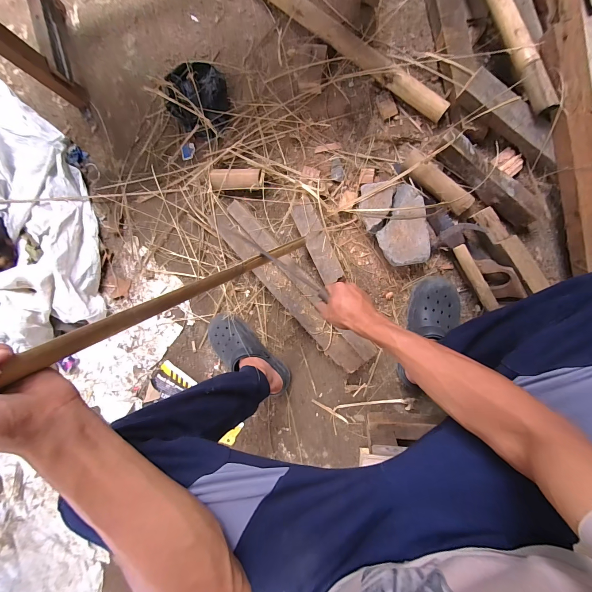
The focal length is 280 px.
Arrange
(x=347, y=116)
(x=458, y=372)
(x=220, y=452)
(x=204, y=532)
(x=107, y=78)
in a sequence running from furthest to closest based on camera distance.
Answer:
(x=107, y=78), (x=347, y=116), (x=220, y=452), (x=458, y=372), (x=204, y=532)

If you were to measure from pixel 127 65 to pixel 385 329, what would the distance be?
103.9cm

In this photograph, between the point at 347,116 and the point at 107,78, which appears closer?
the point at 347,116

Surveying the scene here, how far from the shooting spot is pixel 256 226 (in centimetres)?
73.7

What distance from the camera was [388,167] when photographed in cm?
72.5

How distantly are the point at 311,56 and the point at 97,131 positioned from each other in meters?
0.66

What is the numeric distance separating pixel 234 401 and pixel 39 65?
3.195ft

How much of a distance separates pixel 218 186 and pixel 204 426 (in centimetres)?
60.2

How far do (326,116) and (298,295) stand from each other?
47.6 cm

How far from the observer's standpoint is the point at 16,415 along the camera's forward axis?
22.5cm

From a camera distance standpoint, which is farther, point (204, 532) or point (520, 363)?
point (520, 363)

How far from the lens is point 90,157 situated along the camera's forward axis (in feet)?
2.79

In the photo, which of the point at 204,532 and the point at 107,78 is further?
the point at 107,78

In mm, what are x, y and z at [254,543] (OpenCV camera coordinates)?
(-51, 306, 348)

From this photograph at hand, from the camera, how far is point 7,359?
0.770 feet

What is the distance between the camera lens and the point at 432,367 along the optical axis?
36.2 cm

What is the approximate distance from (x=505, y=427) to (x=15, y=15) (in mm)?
1654

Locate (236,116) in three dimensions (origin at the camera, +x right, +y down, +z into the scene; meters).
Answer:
(-0.159, -0.484, 0.762)

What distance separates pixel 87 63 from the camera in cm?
83.6

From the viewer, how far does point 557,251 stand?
2.167 ft

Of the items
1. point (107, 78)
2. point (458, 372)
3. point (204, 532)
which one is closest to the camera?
point (204, 532)

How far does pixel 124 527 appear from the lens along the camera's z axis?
262 millimetres

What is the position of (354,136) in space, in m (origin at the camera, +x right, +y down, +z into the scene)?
(0.158, -0.428, 0.758)
